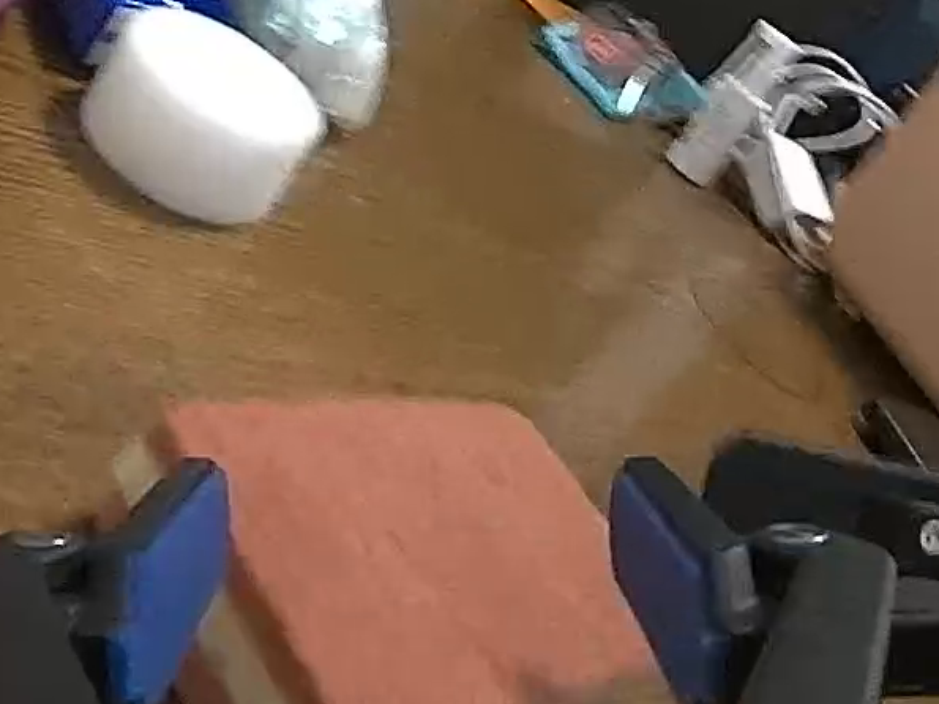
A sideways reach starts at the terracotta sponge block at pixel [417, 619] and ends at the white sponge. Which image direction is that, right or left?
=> Left.
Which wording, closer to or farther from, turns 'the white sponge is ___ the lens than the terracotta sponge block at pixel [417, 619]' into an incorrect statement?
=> Closer to.
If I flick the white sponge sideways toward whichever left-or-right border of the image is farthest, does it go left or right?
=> Right.
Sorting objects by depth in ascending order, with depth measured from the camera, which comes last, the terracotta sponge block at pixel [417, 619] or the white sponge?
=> The white sponge.
